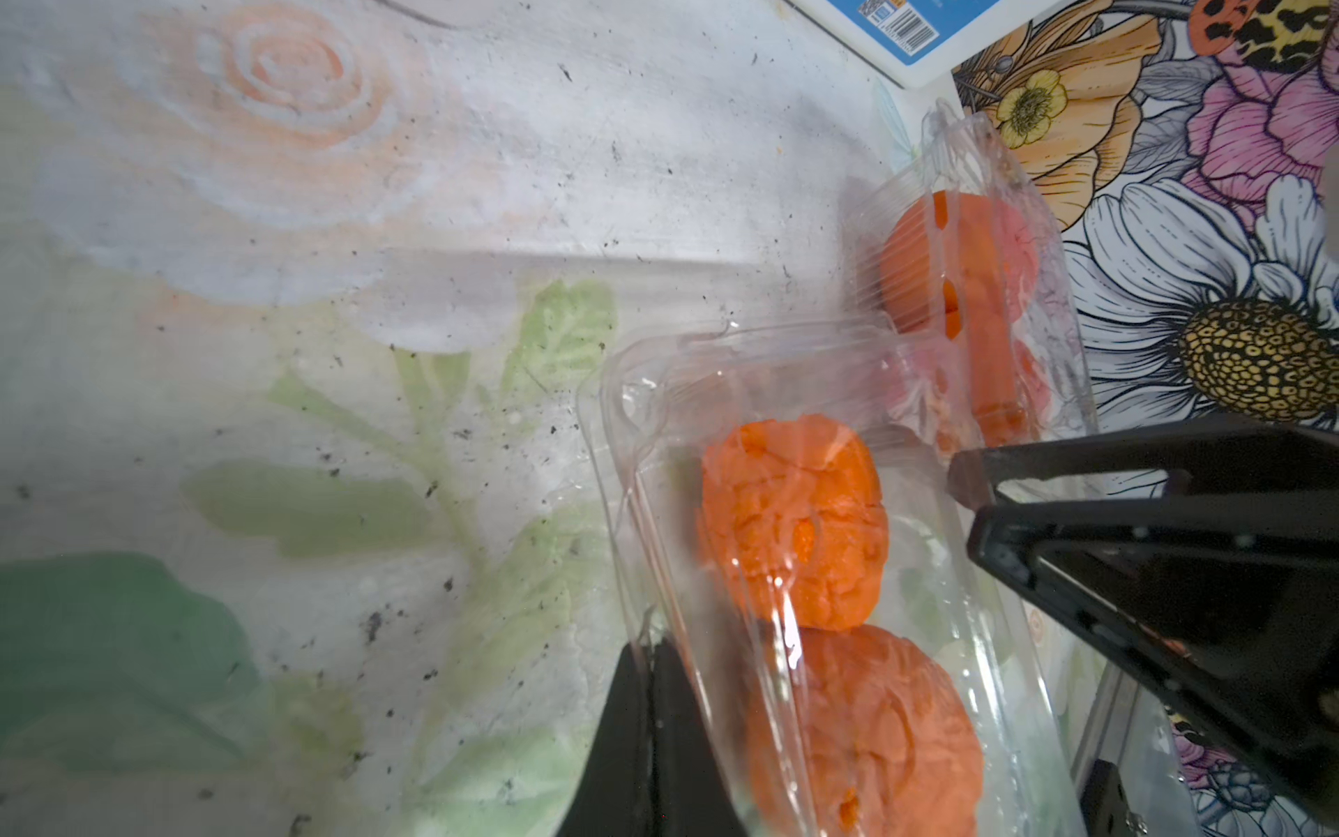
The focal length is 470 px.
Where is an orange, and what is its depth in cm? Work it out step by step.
Location: (792, 498)
Edges: (701, 522), (886, 522)
Size in the image = 886 - 701 = 185 px
Physical size ≈ 6.0 cm
Distance = focal length * physical size / size in the image = 470 * 6.0 / 185 = 15.2 cm
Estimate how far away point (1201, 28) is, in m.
0.391
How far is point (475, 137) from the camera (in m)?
0.140
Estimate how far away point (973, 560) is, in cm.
13.0
